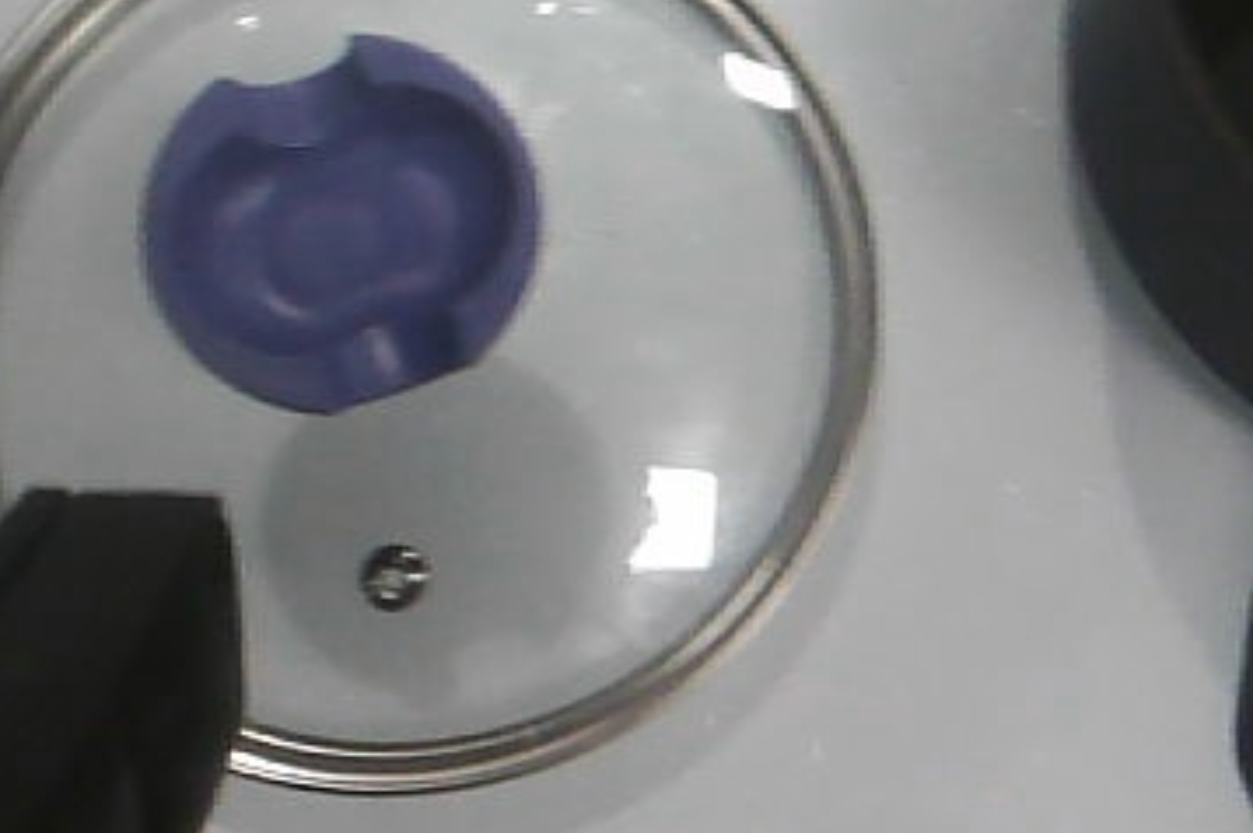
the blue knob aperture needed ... 59 mm.
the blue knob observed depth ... 271 mm.
